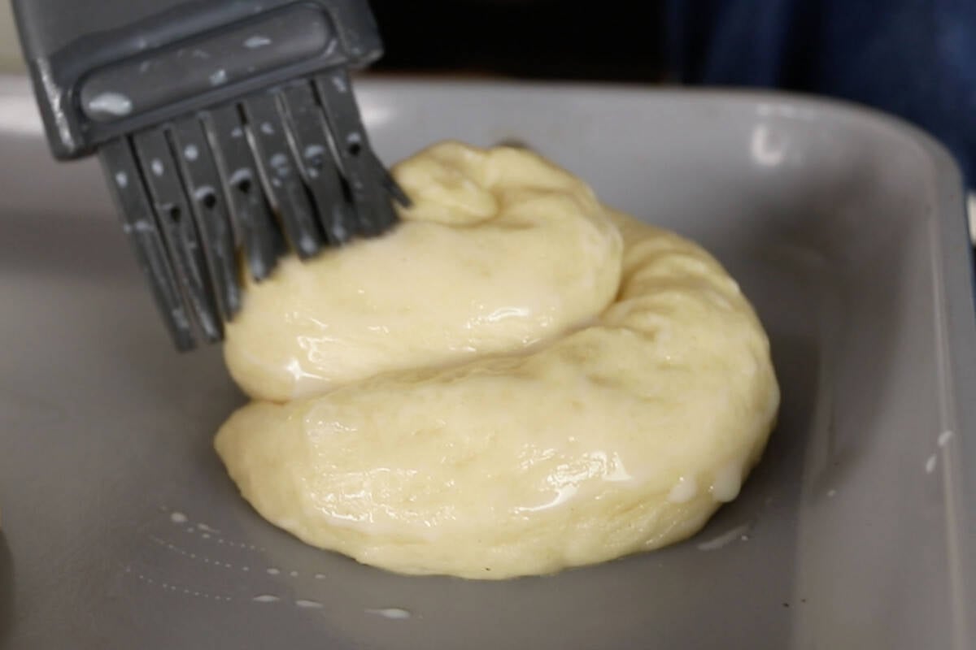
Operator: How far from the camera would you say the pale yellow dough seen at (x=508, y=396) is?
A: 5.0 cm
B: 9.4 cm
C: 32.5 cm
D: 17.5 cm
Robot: C
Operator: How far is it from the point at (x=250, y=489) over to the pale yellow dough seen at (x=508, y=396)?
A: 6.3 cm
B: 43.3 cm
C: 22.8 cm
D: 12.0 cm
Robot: A
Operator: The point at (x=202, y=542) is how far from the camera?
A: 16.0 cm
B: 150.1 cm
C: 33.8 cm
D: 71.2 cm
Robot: C
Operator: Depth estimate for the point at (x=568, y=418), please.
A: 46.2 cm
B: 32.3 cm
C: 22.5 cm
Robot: B
